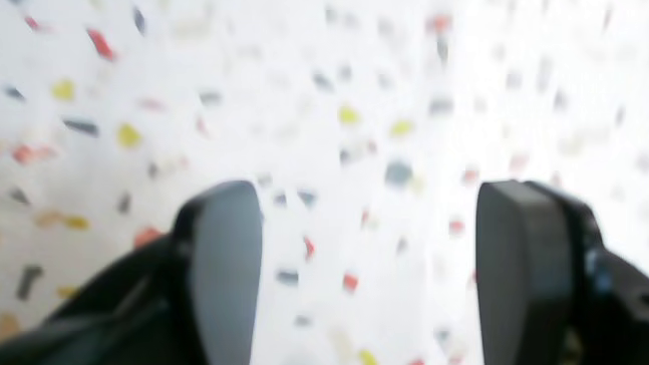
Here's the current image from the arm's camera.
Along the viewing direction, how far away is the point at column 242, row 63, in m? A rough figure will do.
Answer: Somewhere near 0.26 m.
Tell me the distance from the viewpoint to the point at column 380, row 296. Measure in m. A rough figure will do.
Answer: Somewhere near 0.22 m.
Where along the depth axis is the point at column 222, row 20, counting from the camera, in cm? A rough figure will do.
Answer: Depth: 27 cm.
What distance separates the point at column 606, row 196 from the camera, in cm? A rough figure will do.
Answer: It's roughly 23 cm from the lens.
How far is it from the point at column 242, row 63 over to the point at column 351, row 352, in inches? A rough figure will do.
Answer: approx 5 in
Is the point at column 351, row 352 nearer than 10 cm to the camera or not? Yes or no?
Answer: No.
